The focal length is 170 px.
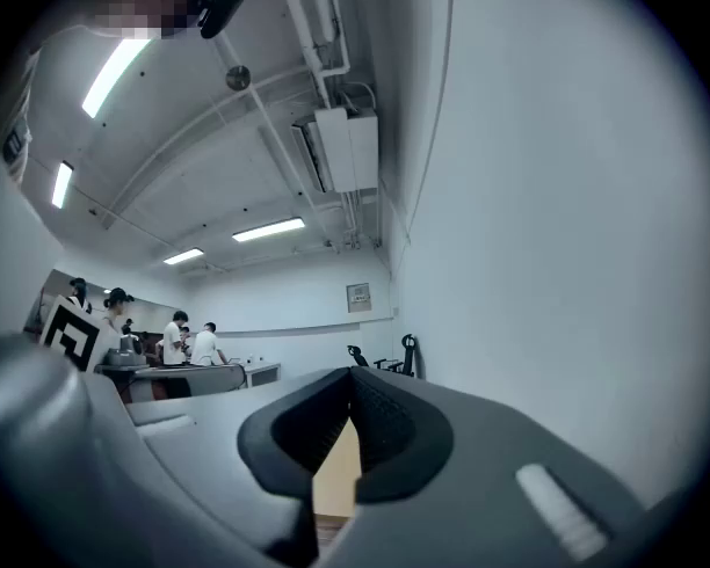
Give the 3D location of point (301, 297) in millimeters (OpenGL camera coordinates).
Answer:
(-1111, -277, -3511)

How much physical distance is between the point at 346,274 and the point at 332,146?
2.427 m

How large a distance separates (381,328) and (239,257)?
11.375 feet

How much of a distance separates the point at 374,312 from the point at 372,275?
2.410 ft

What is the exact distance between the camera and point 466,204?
0.662 meters

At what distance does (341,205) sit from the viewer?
2545 millimetres

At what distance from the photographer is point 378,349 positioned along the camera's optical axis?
3.076 meters

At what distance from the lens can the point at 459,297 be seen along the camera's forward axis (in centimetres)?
87.0

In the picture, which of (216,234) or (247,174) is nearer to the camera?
(247,174)

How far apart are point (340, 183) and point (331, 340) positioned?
8.897 ft

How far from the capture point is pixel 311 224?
3.009m

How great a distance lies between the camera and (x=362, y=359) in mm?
2353

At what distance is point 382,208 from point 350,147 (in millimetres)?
1247

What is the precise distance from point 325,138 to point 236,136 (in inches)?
46.02

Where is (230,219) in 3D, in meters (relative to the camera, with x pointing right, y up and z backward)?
(-2.259, 1.168, -2.663)

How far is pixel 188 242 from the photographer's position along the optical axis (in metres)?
2.691

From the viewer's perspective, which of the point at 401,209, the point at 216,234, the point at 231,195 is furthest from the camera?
the point at 216,234

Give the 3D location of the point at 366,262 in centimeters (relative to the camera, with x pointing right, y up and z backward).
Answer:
(22.4, 43.9, -355.1)

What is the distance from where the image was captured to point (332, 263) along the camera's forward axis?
3620 mm

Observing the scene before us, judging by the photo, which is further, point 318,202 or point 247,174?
point 318,202

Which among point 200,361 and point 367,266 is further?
point 367,266

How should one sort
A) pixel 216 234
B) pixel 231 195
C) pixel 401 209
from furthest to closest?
pixel 216 234
pixel 231 195
pixel 401 209

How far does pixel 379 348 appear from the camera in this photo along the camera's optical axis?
10.110 ft
